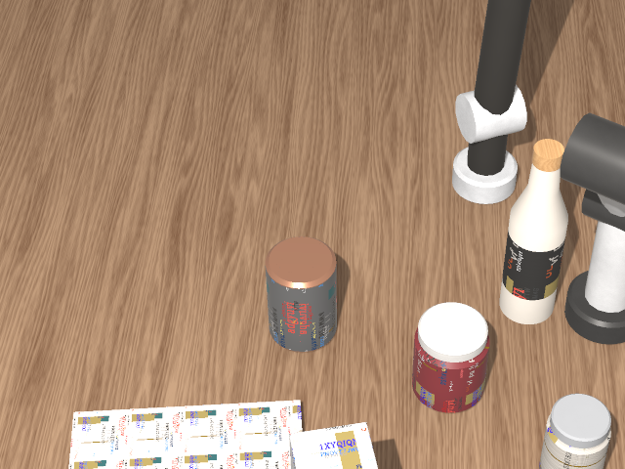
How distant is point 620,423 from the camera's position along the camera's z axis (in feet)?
4.519

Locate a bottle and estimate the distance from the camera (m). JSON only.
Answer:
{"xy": [535, 240], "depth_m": 1.379}

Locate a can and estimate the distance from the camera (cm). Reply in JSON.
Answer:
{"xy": [302, 293], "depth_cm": 137.8}

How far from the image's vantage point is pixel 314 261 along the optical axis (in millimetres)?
1393

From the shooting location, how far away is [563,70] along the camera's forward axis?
177.7 cm

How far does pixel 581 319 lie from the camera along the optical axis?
4.717ft

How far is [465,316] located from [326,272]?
149mm

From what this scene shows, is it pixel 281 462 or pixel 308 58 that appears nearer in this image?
pixel 281 462

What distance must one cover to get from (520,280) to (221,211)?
0.381 m

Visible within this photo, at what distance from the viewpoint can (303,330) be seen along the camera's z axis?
1.420 metres

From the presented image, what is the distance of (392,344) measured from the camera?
1456mm

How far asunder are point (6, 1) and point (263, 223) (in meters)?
0.586

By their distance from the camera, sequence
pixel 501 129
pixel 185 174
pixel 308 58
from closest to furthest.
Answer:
pixel 501 129 < pixel 185 174 < pixel 308 58

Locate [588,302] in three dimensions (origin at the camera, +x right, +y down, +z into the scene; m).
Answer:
(0.297, 0.073, 1.447)

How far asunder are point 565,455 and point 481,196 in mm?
413

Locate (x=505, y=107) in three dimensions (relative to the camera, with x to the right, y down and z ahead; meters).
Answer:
(0.217, -0.142, 1.515)

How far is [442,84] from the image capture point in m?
1.762

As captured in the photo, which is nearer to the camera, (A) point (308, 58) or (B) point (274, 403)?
(B) point (274, 403)

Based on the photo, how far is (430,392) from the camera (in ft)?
4.494
